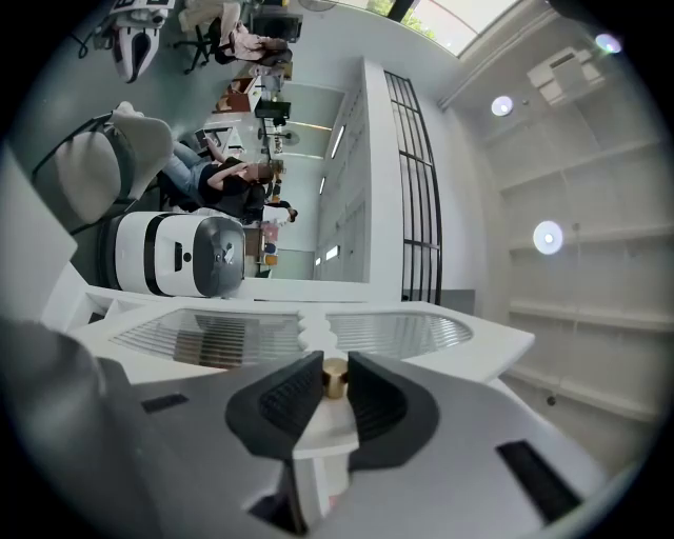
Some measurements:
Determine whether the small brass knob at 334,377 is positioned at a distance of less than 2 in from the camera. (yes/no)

no

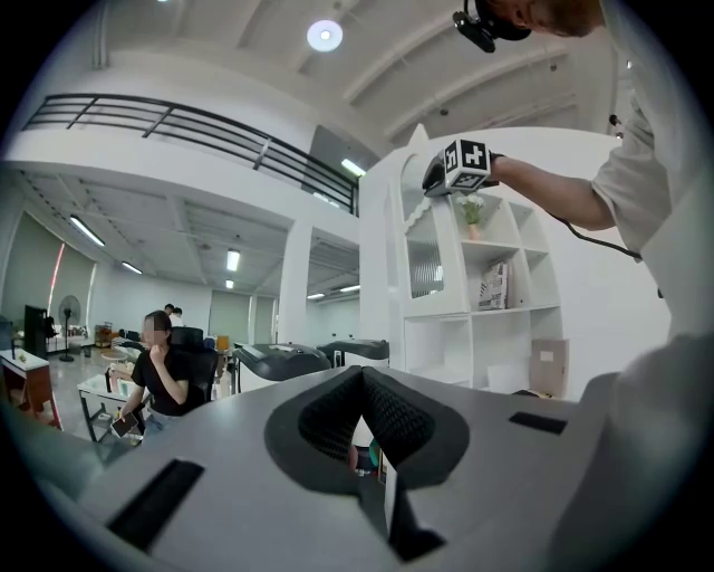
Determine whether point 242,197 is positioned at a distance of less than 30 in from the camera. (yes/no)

no

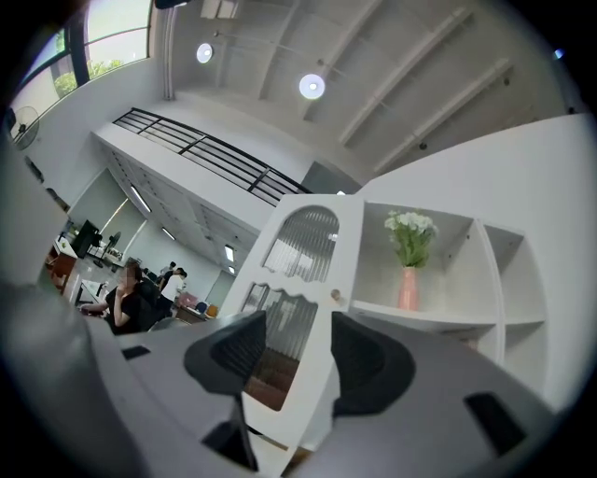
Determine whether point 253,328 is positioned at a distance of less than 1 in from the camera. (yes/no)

no

